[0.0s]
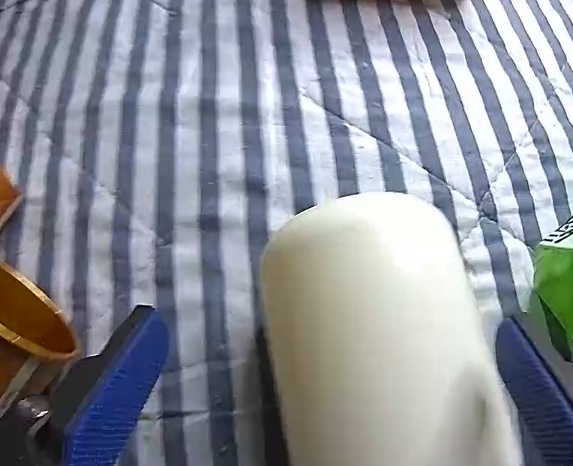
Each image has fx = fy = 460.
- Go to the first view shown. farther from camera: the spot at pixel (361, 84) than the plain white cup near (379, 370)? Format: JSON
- {"result": true}
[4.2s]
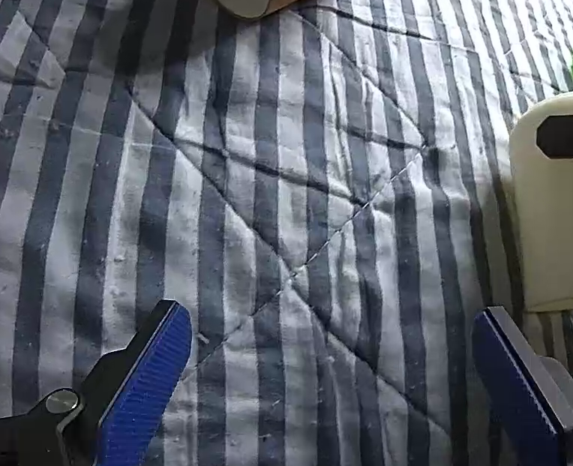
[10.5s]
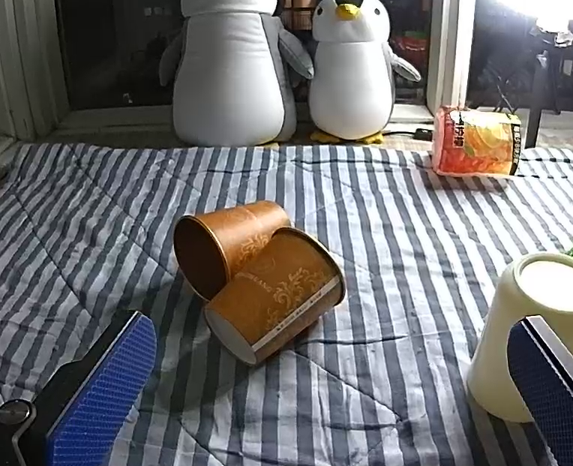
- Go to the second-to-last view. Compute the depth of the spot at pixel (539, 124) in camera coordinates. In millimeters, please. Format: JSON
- {"result_mm": 193}
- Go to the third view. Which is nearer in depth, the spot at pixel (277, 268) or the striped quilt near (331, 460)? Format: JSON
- {"result": "striped quilt near (331, 460)"}
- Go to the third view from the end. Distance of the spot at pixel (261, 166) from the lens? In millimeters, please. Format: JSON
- {"result_mm": 218}
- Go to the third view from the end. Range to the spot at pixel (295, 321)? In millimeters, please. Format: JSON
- {"result_mm": 136}
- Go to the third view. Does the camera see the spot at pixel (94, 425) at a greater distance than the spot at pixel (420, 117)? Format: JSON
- {"result": false}
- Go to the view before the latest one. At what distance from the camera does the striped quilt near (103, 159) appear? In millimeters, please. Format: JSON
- {"result_mm": 164}
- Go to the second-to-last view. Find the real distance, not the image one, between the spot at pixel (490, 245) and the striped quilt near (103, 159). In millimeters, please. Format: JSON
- {"result_mm": 181}
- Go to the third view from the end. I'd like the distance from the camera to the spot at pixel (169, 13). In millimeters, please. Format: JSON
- {"result_mm": 259}
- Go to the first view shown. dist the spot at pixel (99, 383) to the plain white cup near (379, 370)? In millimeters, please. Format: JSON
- {"result_mm": 71}
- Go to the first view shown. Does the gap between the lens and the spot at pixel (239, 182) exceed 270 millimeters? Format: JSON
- {"result": false}
